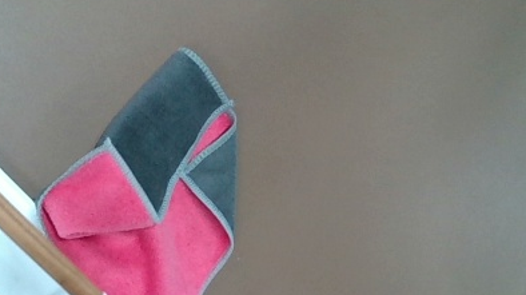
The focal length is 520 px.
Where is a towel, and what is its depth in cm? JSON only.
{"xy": [140, 212], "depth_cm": 42.1}
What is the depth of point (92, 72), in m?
0.414
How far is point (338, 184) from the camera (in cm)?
54.7
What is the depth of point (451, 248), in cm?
64.4
